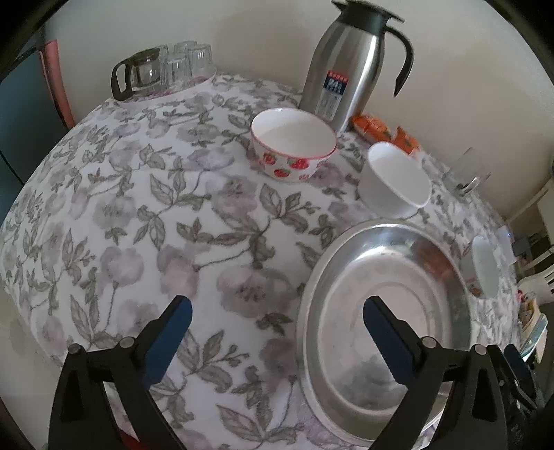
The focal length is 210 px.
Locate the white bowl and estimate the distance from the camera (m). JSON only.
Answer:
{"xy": [395, 180], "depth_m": 0.303}

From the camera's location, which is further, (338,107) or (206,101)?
(206,101)

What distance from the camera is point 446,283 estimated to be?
200mm

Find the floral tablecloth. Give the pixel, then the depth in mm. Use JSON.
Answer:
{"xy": [139, 208], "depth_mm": 228}

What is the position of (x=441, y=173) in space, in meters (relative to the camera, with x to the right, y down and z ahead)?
(0.413, -0.162, 0.392)

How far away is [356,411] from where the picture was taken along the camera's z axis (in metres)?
0.142

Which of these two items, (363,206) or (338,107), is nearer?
(363,206)

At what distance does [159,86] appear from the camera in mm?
335

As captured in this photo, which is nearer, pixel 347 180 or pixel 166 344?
pixel 166 344

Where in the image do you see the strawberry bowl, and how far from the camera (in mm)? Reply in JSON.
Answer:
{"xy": [293, 148], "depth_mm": 314}

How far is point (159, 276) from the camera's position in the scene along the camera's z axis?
0.199 meters

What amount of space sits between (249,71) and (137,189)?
1.464 feet

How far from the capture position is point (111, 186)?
0.767 feet

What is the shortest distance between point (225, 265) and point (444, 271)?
0.263 m

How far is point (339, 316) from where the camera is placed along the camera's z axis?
185 mm

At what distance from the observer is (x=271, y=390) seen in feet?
0.549

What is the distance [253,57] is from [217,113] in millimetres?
248

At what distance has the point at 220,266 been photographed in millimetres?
216

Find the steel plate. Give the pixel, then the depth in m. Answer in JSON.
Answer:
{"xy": [349, 311], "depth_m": 0.189}

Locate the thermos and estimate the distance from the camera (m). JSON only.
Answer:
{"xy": [350, 62], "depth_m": 0.243}

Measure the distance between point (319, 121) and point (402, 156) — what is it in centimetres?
14.4

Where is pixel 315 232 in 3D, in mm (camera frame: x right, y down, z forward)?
(48, -7, 252)
